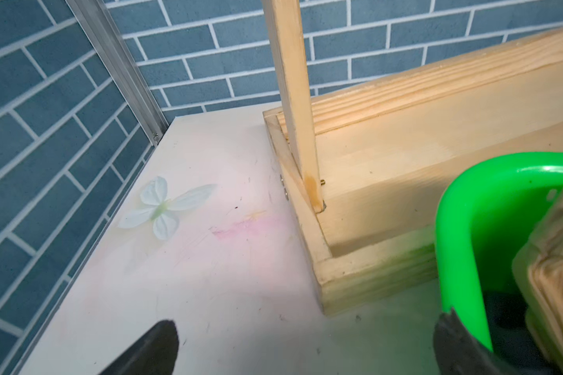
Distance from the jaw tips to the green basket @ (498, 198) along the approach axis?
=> About 0.059 meters
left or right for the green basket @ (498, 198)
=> Right
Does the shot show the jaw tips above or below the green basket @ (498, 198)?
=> Below
